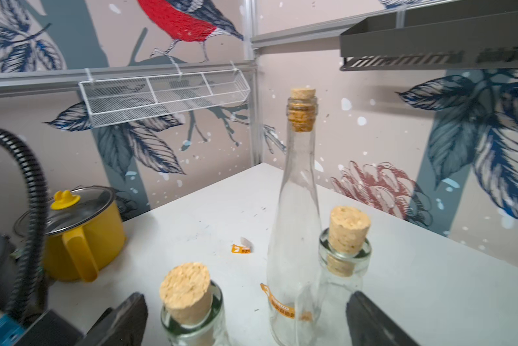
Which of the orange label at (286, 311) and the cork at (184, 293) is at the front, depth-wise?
The cork.

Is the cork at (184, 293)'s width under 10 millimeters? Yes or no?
No.

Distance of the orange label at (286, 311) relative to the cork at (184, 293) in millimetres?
227 millimeters.

